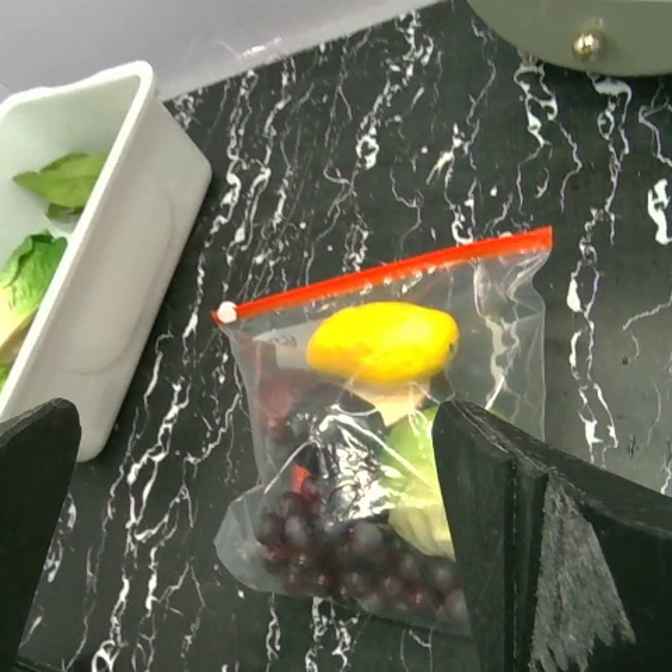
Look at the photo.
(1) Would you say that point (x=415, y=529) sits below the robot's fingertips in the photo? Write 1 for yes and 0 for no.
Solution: 1.
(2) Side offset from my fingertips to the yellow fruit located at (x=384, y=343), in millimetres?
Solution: My estimate is 77mm to the right.
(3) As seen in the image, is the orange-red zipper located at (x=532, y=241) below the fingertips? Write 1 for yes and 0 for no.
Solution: 0.
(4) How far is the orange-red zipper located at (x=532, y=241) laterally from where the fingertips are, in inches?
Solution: Should be 6.5in to the right.
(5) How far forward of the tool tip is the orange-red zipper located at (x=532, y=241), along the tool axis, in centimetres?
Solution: It's 20.4cm.
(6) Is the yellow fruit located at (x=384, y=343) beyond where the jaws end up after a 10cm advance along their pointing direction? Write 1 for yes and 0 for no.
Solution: 1
